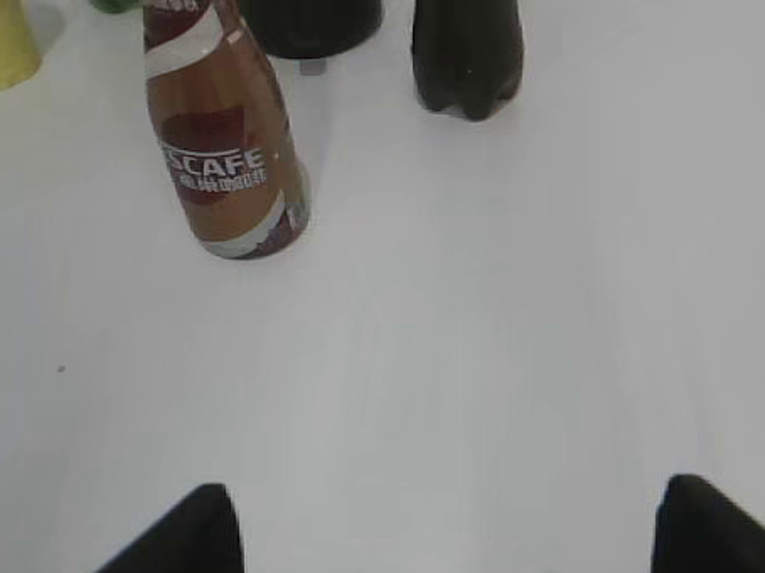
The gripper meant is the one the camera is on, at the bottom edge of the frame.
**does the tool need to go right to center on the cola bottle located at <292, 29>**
no

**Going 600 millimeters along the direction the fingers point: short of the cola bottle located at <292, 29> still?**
no

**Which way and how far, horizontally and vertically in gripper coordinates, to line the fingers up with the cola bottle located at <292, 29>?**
78 millimeters left, then 57 millimeters up

